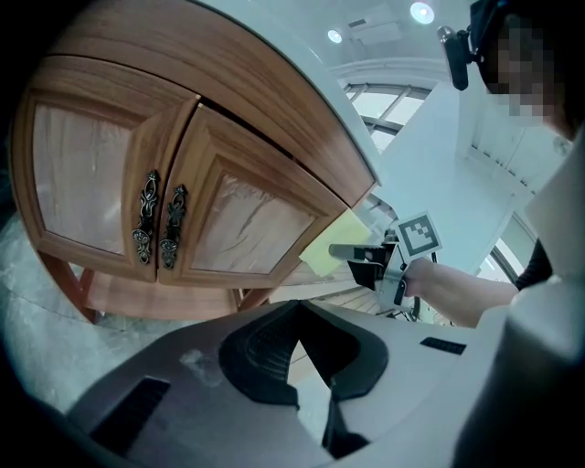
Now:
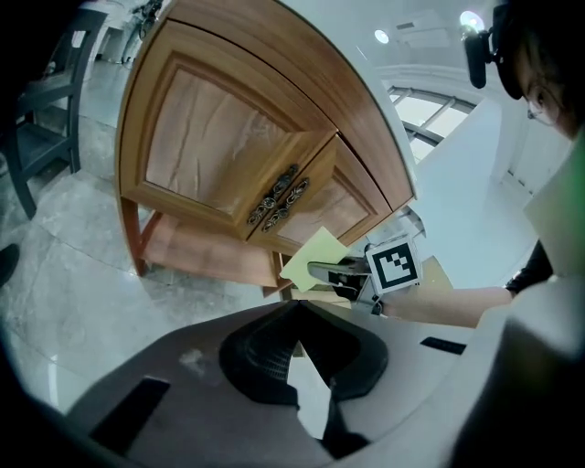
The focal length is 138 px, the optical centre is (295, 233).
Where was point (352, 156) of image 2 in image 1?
[243, 132]
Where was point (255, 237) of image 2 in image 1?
[164, 277]
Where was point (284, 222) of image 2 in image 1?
[191, 252]
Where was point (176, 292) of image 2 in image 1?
[132, 337]
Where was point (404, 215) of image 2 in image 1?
[374, 206]
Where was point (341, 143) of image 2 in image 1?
[214, 116]
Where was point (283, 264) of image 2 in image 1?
[243, 290]
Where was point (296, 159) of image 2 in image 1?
[151, 163]
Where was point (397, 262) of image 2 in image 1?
moved
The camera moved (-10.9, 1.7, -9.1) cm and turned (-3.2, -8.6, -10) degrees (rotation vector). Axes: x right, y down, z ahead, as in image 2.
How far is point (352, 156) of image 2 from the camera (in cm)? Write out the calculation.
Same point in image 1: (243, 132)
Lens distortion: too large to triangulate
Estimated depth ≈ 20.1 cm
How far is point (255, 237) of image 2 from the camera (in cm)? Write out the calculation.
Same point in image 1: (164, 277)
Lens distortion: too large to triangulate
Estimated depth ≈ 30.0 cm
